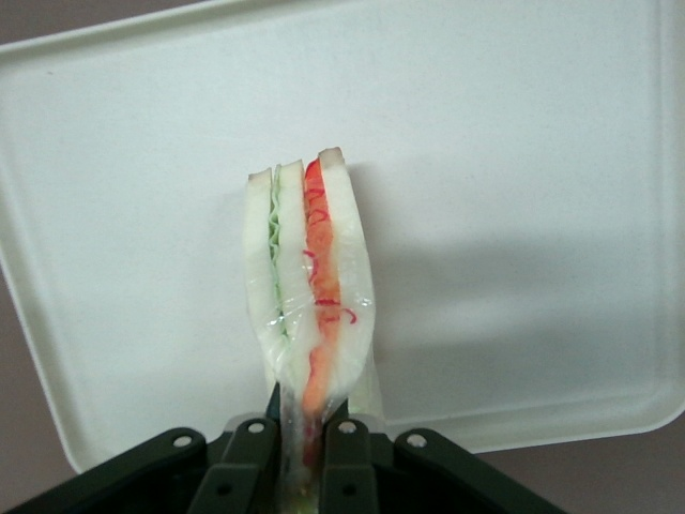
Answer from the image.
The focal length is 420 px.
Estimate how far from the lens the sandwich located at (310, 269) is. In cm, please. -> About 16.2 centimeters
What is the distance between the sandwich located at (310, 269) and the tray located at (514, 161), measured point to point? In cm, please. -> About 13.4 centimeters
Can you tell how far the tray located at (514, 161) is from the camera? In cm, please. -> About 22.3 centimeters
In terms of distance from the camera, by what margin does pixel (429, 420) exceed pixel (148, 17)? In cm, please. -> About 3.8 centimeters
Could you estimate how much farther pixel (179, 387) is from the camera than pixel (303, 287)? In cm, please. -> About 9.9 centimeters
